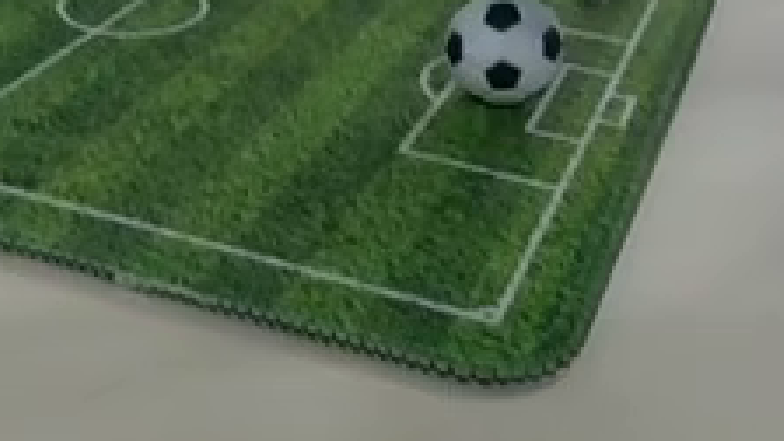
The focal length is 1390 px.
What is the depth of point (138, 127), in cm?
25.2
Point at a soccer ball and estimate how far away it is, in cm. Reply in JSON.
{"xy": [502, 47], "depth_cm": 26.6}
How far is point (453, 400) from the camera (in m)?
0.188
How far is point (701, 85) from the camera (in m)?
0.283
